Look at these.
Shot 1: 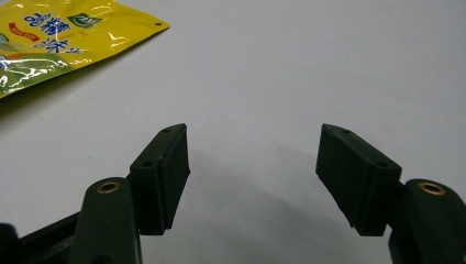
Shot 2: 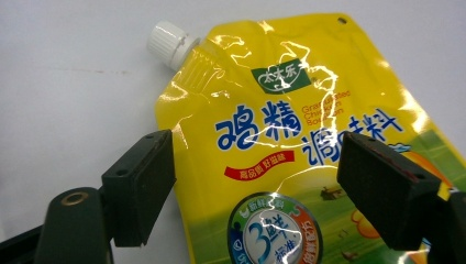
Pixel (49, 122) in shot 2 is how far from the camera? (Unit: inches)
4.8
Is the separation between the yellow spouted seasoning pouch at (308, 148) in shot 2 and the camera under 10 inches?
Yep.
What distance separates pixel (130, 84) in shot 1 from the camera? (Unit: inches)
7.0
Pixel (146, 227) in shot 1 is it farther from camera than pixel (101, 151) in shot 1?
Nope.
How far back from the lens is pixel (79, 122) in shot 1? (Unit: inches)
6.1
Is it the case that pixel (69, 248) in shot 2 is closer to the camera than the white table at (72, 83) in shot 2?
Yep.
